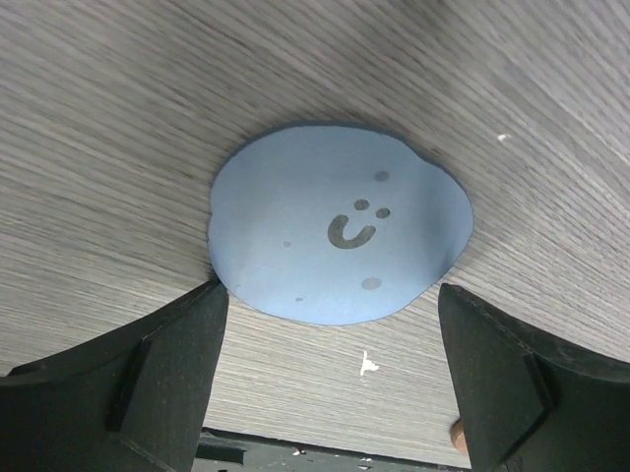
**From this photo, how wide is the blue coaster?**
0.081 m

